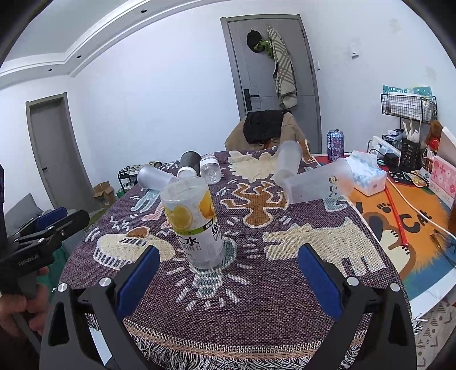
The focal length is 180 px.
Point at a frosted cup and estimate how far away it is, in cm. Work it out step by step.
Position in the image: (290, 150)
Endpoints: (277, 162), (299, 165)
Apparent size = sqrt((299 - 277)^2 + (165 - 162)^2) = 22 px
Actual size: about 6.1 cm
Depth = focal length * actual size / apparent size = 180 * 6.1 / 22 = 49.9 cm
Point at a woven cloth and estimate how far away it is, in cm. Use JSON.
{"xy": [252, 311], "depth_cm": 18.2}
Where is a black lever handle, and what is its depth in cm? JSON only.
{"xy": [247, 95], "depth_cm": 162.4}
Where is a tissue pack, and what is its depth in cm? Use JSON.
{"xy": [369, 178], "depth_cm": 31.7}
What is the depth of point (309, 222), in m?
0.302
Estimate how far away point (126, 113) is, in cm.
180.7
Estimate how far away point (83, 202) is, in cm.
206.8
